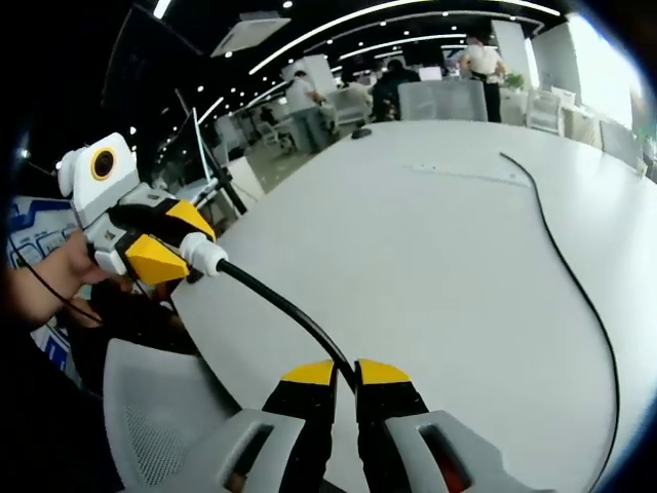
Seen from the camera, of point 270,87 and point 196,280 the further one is point 270,87.
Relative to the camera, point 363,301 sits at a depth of 10.8 inches.
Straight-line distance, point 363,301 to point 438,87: 42.5 inches.
